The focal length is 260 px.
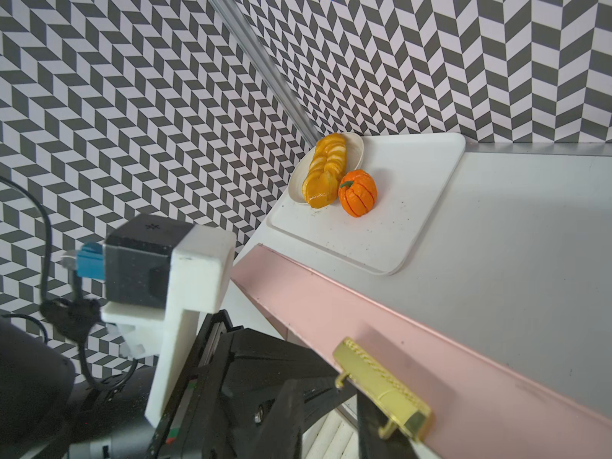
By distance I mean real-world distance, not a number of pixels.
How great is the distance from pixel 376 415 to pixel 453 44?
41.0cm

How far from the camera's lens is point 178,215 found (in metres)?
0.594

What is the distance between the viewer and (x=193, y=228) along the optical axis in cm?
12.4

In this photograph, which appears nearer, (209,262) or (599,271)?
(209,262)

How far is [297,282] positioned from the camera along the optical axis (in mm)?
125

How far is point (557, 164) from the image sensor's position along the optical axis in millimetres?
321

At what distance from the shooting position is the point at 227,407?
12.9 cm

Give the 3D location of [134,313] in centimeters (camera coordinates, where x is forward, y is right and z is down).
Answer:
(11.1, -7.4, 3.4)

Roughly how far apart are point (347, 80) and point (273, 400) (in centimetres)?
50.5

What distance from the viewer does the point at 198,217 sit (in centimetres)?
62.1

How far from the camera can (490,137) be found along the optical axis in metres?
0.388

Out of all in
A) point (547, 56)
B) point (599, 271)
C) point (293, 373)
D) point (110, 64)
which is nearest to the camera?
point (293, 373)

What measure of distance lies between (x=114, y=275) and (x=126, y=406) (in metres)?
0.082

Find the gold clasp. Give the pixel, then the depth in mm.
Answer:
(380, 397), 70 mm

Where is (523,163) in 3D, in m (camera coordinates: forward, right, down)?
(0.345, 0.293, -0.082)

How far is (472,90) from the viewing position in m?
0.357

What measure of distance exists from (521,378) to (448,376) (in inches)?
0.67

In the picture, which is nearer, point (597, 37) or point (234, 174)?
point (597, 37)
